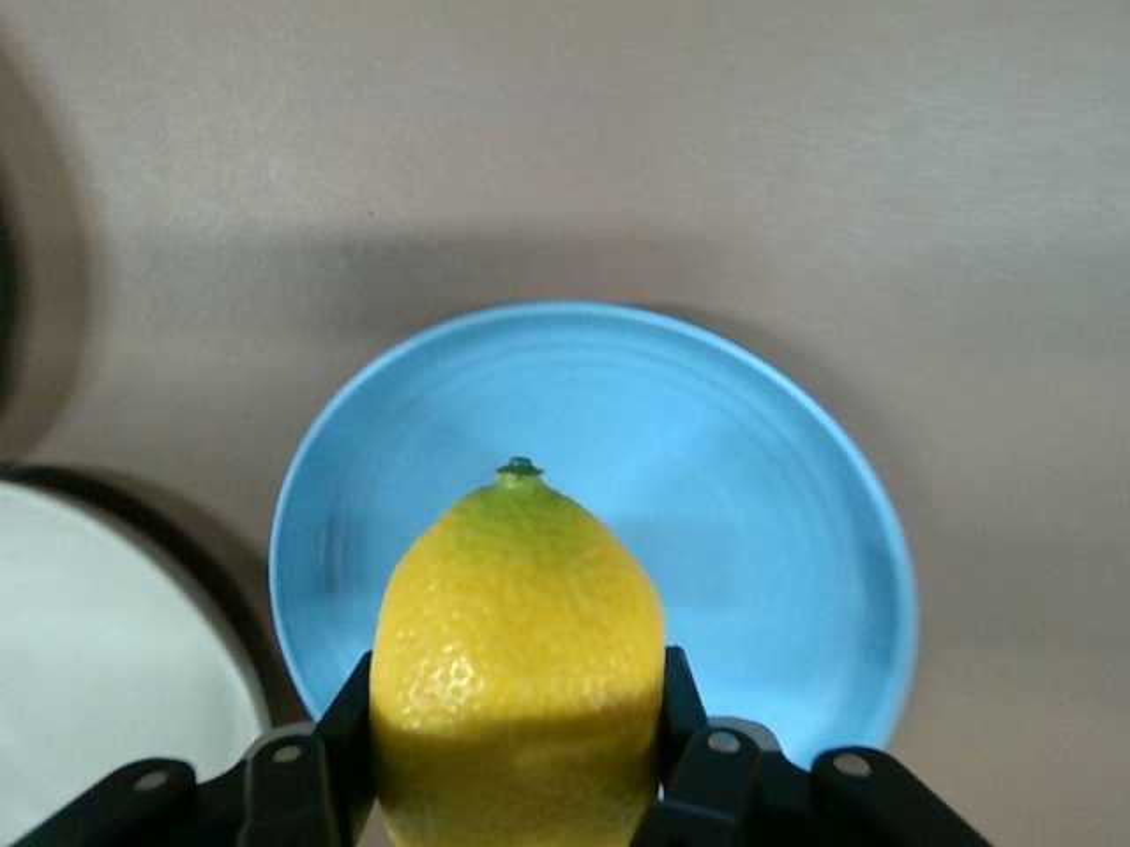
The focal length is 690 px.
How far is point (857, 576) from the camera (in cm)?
19.5
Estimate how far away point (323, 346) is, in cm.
22.2
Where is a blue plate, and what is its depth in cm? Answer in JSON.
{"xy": [761, 512], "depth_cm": 20.1}
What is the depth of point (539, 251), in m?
0.203
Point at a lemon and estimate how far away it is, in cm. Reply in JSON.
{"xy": [519, 669], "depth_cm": 10.8}
